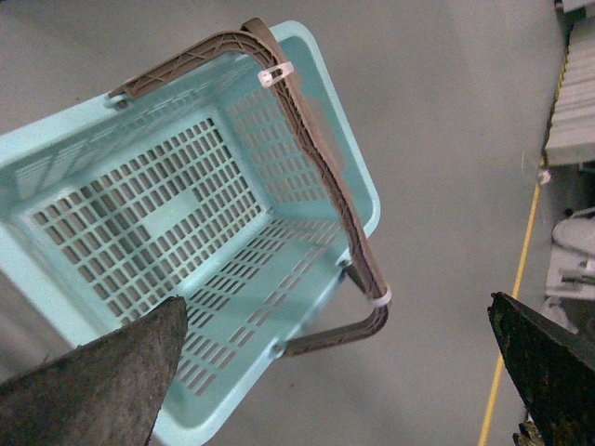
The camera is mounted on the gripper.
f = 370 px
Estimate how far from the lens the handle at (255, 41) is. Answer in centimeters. 24.0 cm
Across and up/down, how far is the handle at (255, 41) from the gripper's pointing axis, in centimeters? Left by 3.7 cm and up by 5.2 cm
